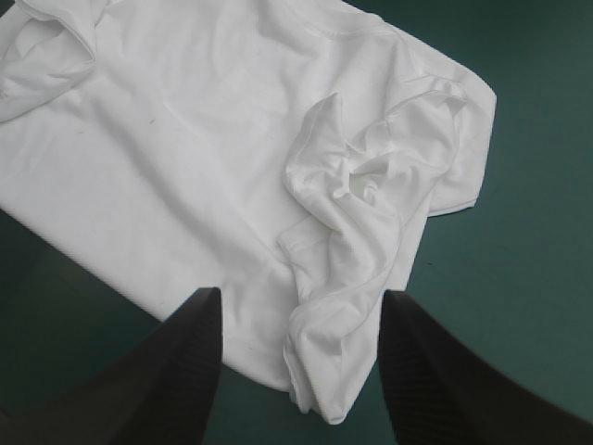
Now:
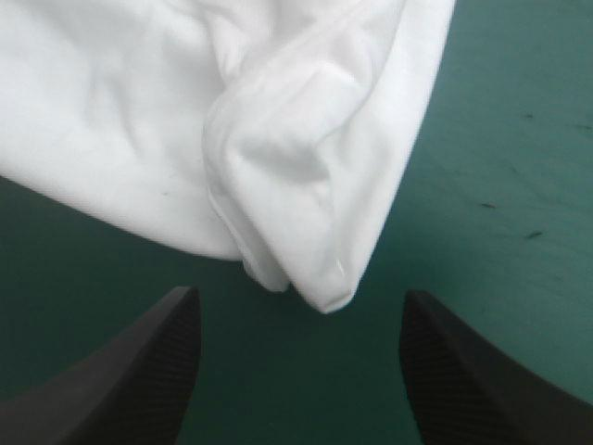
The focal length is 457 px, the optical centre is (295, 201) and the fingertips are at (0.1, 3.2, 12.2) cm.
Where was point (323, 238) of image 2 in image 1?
[334, 384]
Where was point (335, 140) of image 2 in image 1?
[346, 337]
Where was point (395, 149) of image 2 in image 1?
[371, 347]
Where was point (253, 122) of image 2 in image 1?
[315, 323]
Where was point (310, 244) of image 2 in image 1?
[328, 385]
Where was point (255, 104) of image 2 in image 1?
[316, 315]
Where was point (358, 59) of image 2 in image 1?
[362, 305]
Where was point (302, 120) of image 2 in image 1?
[336, 326]
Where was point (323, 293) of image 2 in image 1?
[331, 413]
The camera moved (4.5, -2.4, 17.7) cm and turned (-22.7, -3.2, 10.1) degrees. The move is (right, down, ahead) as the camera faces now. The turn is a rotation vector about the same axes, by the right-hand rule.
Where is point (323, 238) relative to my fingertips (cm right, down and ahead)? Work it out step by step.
In image 1: (334, 384)
Lens distortion: small
With the camera's turn undone = (334, 384) rotated by (22.7, 3.2, -10.1) degrees = (371, 184)
Shift in y = 184 - 238 = -54 px
Pixels from centre = 184 - 201 = -17 px
Depth = (focal length × move down - pixels from centre × move ahead) / shift = (457 × (-2.4) - (-17) × 17.7) / (-54) = (-1096.8 - (-300.9)) / (-54) = -795.9 / (-54) = 14.7 cm
Right of the camera = (x - centre x) × depth / focal length = (323 - 295) × 14.7 / 457 = 0.9 cm
Down from the camera = (y - centre y) × depth / focal length = (238 - 201) × 14.7 / 457 = 1.2 cm
From the fingertips = (right, down, depth) - fingertips = (0.9, 1.2, 14.7) - (0.1, 3.2, 12.2) = (0.8, -2.0, 2.5) cm
If I closed now, would that point be between the fingertips? no
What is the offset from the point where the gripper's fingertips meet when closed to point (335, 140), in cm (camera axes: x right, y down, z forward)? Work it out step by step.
In image 1: (346, 337)
Lens distortion: small
With the camera's turn undone = (346, 337) rotated by (22.7, 3.2, -10.1) degrees = (377, 140)
Shift in x = 377 - 335 = 42 px
Pixels from centre = 377 - 295 = 82 px
Depth = (focal length × move right - pixels from centre × move ahead) / shift = (457 × 4.5 - 82 × 17.7) / 42 = (2056.5 - 1451.4) / 42 = 605.1 / 42 = 14.4 cm
Right of the camera = (x - centre x) × depth / focal length = (335 - 295) × 14.4 / 457 = 1.3 cm
Down from the camera = (y - centre y) × depth / focal length = (140 - 201) × 14.4 / 457 = -1.9 cm
From the fingertips = (right, down, depth) - fingertips = (1.3, -1.9, 14.4) - (0.1, 3.2, 12.2) = (1.2, -5.1, 2.2) cm
If I closed now, would that point be between the fingertips? no
